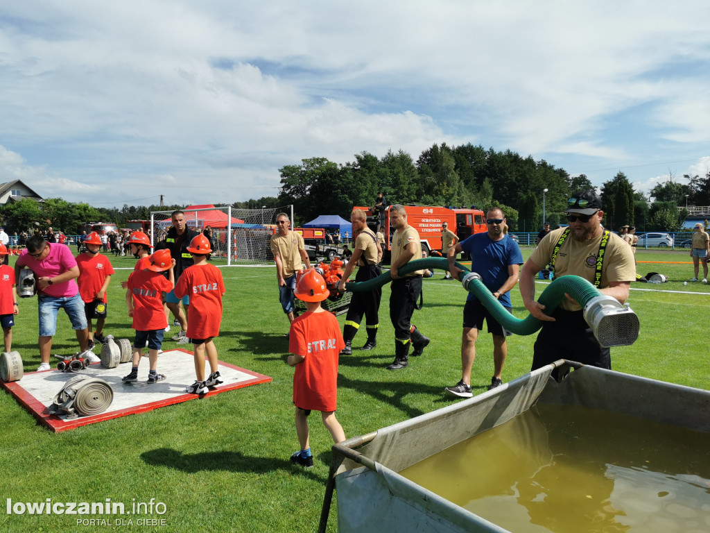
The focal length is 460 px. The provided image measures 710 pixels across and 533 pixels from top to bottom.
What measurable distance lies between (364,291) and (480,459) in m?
4.13

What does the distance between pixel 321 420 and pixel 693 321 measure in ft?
27.7

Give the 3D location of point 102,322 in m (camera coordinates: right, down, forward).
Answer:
(-4.02, 0.89, 7.35)

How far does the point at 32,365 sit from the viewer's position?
641cm

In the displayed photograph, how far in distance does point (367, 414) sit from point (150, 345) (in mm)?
2665

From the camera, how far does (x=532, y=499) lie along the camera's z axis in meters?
2.33

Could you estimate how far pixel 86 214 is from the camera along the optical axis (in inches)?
2456

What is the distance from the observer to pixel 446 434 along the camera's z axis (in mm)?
2523

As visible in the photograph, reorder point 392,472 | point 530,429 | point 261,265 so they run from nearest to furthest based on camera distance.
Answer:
point 392,472
point 530,429
point 261,265

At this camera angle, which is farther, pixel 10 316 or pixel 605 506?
pixel 10 316

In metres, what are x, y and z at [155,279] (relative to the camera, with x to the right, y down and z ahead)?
(-2.34, 0.15, 5.41)

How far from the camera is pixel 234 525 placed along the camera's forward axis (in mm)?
2918

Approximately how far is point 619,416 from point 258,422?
121 inches

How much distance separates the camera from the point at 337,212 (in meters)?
70.5

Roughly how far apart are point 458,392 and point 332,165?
71864 millimetres

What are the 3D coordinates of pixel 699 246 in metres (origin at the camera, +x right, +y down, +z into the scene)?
(11.86, -0.70, 15.83)

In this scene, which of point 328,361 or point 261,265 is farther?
point 261,265

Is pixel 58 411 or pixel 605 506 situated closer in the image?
pixel 605 506

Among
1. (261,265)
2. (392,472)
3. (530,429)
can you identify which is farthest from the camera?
(261,265)

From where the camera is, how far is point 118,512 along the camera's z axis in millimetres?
3096

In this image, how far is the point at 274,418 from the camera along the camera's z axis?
4582 millimetres

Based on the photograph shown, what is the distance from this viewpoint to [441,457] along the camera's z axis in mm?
2531

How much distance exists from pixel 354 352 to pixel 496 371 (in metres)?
2.52
